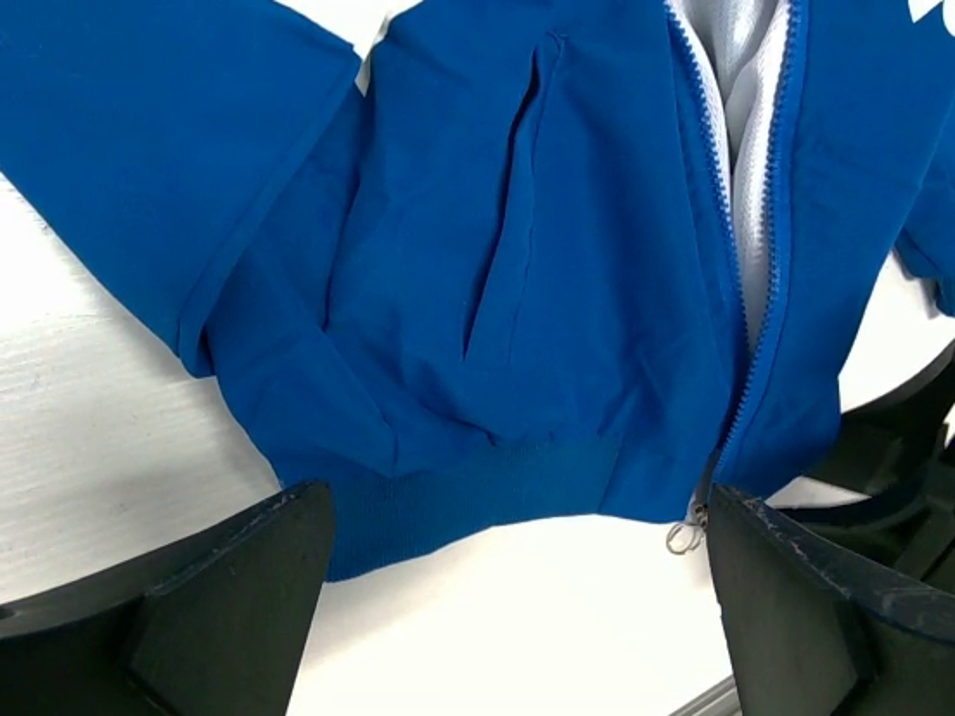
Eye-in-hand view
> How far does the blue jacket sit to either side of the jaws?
Around 2.1 cm left.
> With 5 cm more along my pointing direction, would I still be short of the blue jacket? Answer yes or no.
yes
